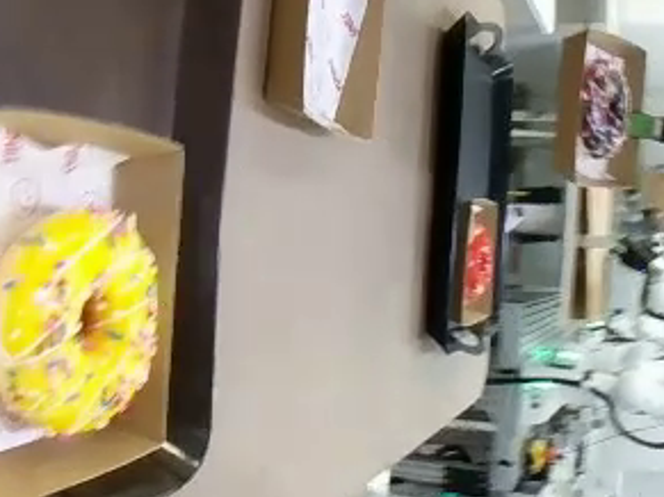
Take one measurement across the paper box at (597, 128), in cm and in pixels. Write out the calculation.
Actual span ≈ 14.1 cm
Opposite edges: (593, 182), (606, 32)
Apparent span = √((606 - 593)² + (182 - 32)²) = 151 px
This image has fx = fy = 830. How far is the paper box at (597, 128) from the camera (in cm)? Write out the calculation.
Distance from the camera = focal length · actual span / apparent span = 830 · 14.1 / 151 = 77.5 cm
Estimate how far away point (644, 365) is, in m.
2.77
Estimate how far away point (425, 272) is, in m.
0.90
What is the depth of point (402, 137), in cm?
78.8
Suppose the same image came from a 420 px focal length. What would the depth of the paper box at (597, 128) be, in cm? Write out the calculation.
Distance from the camera = focal length · actual span / apparent span = 420 · 14.1 / 151 = 39.2 cm
